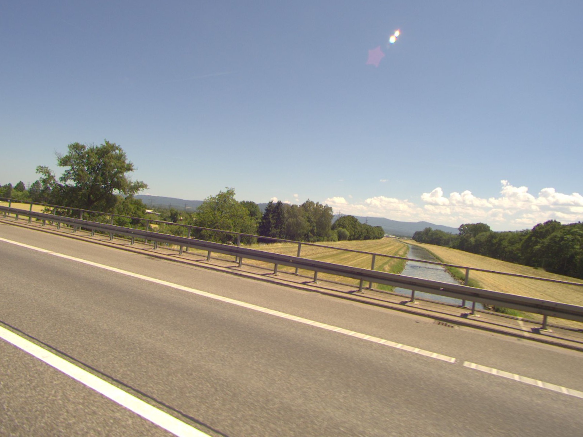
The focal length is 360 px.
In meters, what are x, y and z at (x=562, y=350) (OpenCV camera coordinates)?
(4.93, 2.32, 6.79)

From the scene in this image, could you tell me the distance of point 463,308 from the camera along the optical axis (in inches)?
358

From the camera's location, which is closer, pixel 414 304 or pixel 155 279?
pixel 155 279

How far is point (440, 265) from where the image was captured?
967 cm

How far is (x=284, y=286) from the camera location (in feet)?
31.7

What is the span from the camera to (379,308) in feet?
27.7

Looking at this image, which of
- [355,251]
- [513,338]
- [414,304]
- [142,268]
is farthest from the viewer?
[355,251]

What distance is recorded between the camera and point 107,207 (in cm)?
5715

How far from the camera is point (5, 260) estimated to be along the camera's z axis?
789cm

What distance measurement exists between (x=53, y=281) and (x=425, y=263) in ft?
28.6

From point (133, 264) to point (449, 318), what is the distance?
27.0 ft

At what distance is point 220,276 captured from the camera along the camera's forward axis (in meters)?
9.88

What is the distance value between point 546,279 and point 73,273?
10.7 meters

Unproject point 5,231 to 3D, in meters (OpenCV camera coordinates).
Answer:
(-11.88, 0.50, 14.30)

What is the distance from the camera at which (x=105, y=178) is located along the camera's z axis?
56827 millimetres

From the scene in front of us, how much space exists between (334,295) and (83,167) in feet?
209

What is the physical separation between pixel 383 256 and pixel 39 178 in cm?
6205

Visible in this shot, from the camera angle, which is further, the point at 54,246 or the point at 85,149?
the point at 85,149

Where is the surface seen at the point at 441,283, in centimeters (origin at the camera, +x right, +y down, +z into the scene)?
(347, 145, 850)

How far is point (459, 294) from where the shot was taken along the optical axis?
27.4 ft

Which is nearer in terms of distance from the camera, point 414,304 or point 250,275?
point 414,304

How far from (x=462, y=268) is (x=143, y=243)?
40.2 feet

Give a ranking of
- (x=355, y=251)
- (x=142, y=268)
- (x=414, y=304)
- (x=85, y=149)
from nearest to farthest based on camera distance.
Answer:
1. (x=414, y=304)
2. (x=142, y=268)
3. (x=355, y=251)
4. (x=85, y=149)
